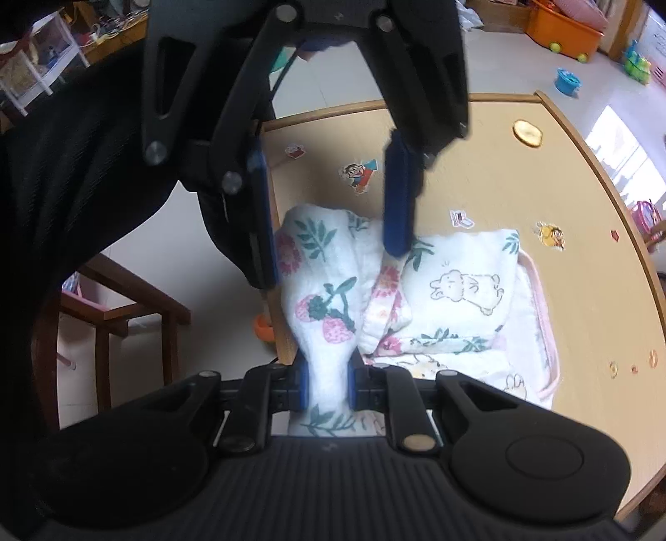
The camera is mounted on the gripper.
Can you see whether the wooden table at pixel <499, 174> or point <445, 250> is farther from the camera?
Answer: The wooden table at pixel <499, 174> lies farther out.
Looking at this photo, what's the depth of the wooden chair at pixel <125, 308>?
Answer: That's 61.2 cm.
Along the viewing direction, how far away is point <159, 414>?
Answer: It's 6.0 cm away.
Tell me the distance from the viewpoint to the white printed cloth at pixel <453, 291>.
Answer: Roughly 18.9 cm from the viewpoint.
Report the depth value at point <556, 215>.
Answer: It's about 23.3 cm away.
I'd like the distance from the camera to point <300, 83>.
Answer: I'd say 103.1 cm.
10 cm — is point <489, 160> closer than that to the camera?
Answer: No
